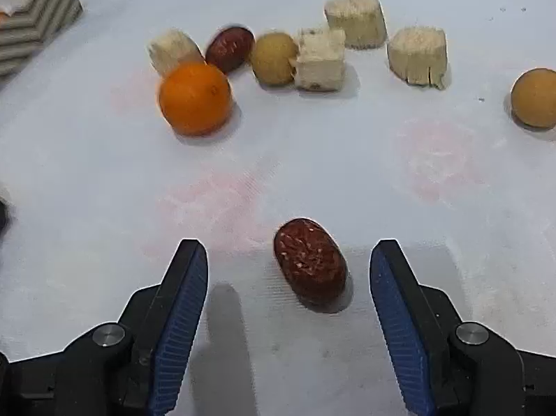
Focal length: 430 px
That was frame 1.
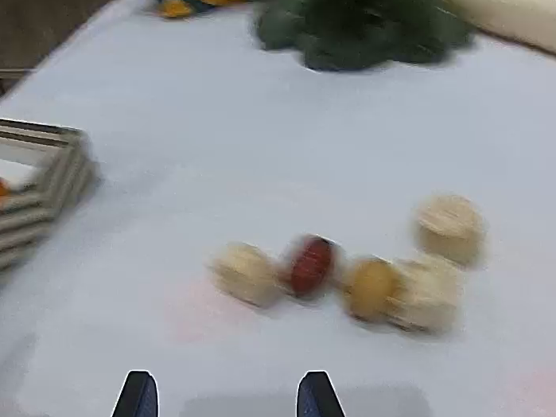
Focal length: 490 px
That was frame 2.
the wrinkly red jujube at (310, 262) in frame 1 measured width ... 1.9 cm
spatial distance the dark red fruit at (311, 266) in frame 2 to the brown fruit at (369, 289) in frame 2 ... 2.9 cm
